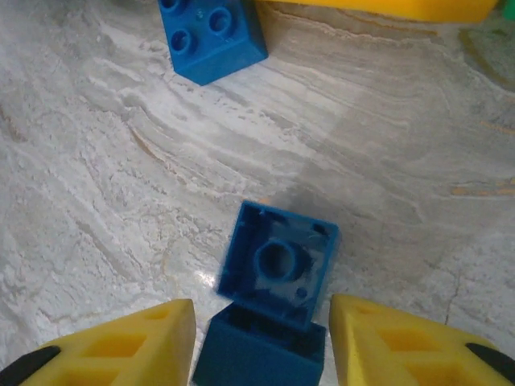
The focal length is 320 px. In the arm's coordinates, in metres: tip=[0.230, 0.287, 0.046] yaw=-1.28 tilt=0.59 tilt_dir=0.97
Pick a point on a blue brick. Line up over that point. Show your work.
Blue brick: pixel (215, 39)
Spot straight below the gripper: (262, 312)
Gap right in the picture ≈ -0.018 m
Gap up in the picture ≈ 0.089 m
Picture right, in the arm's axes = (cos(yaw), sin(yaw)) = (cos(-1.28), sin(-1.28)) = (0.287, -0.958)
Picture up, in the arm's axes = (-sin(yaw), cos(yaw)) = (0.958, 0.287)
Move = gap right · picture right + gap up · picture up = -0.018 · (0.287, -0.958) + 0.089 · (0.958, 0.287) = (0.080, 0.043) m
Goal = tip + move = (0.230, 0.287) + (0.080, 0.043) = (0.310, 0.330) m
Length of the move = √(0.080² + 0.043²) = 0.091 m
Lined up to begin with (within 0.02 m)? 0.091 ≥ 0.02, so no
